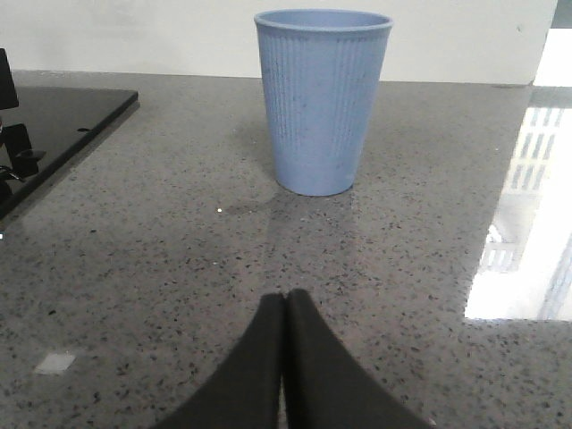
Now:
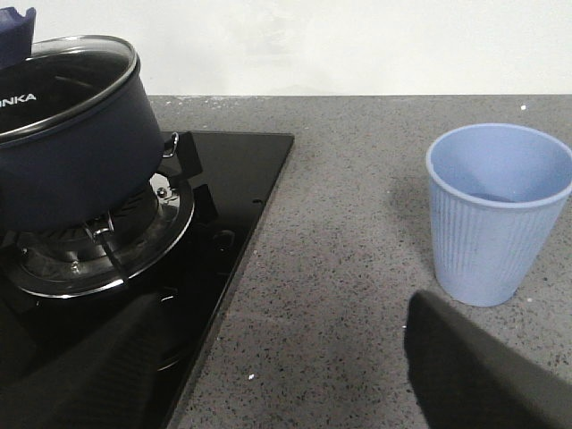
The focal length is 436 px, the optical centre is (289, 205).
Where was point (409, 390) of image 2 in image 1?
[240, 257]
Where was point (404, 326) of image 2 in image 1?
[239, 213]
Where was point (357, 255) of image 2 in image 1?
[194, 169]
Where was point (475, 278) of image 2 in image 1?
[309, 147]
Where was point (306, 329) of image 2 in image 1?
[122, 222]
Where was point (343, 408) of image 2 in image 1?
[157, 278]
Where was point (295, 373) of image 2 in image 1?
[100, 255]
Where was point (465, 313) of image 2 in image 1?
[303, 201]
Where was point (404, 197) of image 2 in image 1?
[250, 133]
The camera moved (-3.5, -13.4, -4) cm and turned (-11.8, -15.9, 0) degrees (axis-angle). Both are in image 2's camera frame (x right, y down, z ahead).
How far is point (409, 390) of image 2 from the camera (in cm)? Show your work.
Match in image 1: (240, 257)
Lens distortion: small
Corrected for the turn = (240, 257) rotated by (11.8, 15.9, 0) degrees = (362, 166)
Shift in y = 166 - 390 = -224 px
Pixels from centre = 166 - 205 = -39 px
Depth = (focal length * move down - pixels from centre * move ahead) / shift = (436 * (-13.4) - (-39) * (-4)) / (-224) = (-5842.4 - 156) / (-224) = -5998.4 / (-224) = 26.8 cm
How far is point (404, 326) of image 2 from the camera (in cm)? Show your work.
Match in image 1: (239, 213)
Lens distortion: small
Corrected for the turn = (239, 213) rotated by (11.8, 15.9, 0) degrees = (361, 121)
Shift in y = 121 - 326 = -205 px
Pixels from centre = 121 - 205 = -84 px
Depth = (focal length * move down - pixels from centre * move ahead) / shift = (436 * (-13.4) - (-84) * (-4)) / (-205) = (-5842.4 - 336) / (-205) = -6178.4 / (-205) = 30.1 cm
